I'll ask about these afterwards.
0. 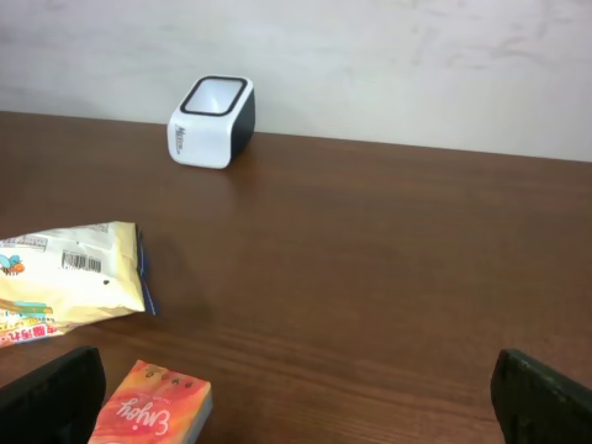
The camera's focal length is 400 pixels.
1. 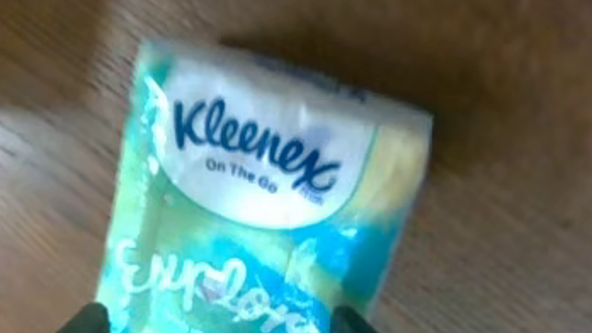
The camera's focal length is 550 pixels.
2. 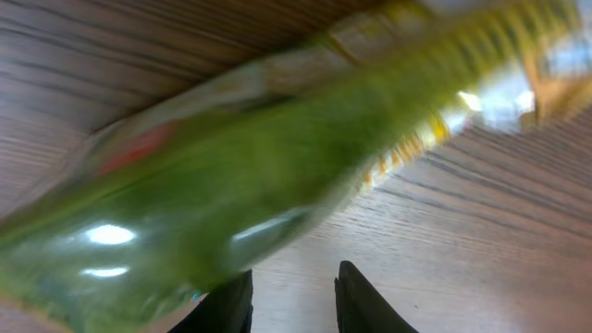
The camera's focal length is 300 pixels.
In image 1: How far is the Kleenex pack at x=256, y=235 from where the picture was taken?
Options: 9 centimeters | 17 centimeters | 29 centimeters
9 centimeters
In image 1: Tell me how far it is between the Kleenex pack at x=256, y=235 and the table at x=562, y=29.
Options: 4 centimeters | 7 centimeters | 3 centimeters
7 centimeters
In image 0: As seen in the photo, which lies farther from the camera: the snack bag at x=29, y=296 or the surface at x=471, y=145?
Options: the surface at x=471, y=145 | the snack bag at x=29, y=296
the surface at x=471, y=145
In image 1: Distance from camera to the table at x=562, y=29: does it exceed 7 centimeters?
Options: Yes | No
Yes
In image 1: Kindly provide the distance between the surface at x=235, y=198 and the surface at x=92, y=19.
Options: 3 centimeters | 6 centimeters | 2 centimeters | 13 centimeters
6 centimeters
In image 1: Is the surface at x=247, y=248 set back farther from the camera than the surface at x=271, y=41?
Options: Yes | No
No
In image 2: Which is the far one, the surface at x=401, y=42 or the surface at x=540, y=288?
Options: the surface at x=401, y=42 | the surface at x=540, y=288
the surface at x=540, y=288
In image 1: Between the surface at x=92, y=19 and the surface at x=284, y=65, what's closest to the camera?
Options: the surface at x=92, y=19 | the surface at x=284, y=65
the surface at x=284, y=65
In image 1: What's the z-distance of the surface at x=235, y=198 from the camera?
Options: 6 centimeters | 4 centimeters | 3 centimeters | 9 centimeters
9 centimeters
